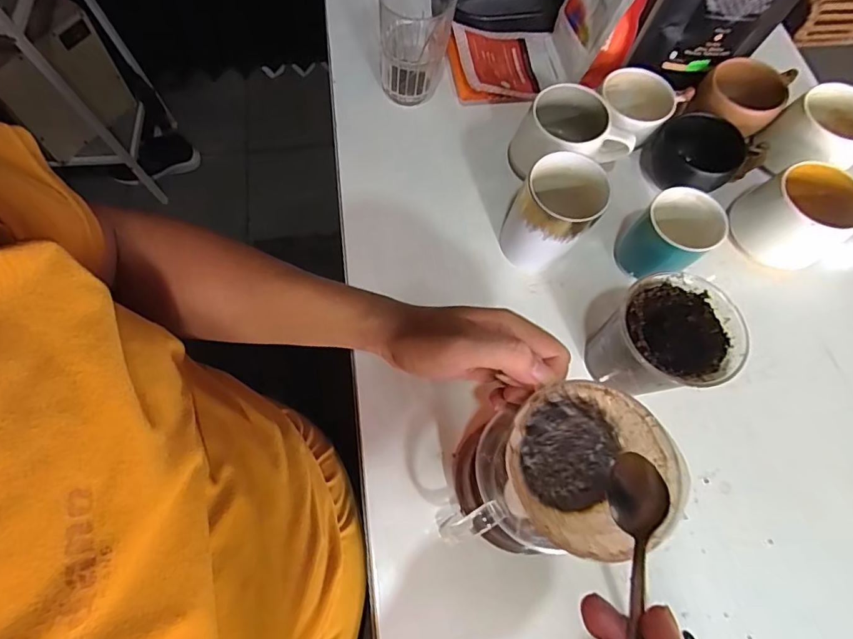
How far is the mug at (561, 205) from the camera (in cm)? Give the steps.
Edge pixels: (503, 255), (596, 162)
Actual size ≈ 12.4 cm
Size in pixels = √((596 − 503)² + (255 − 162)²) = 132 px
Focal length ≈ 480 px
Depth = focal length × actual size ÷ size in pixels = 480 × 12.4 ÷ 132 = 45.1 cm
